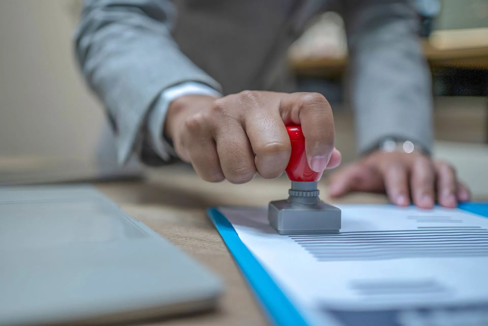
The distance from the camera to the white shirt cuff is 0.536m.
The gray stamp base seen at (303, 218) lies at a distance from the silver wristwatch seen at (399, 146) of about 0.320m.
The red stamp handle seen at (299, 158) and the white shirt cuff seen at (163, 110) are 0.188m apart.
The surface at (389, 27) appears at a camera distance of 0.838m.
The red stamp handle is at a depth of 0.401m.
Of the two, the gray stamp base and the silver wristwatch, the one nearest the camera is the gray stamp base.
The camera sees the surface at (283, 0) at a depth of 0.821m.
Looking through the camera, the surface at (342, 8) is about 0.949m away.
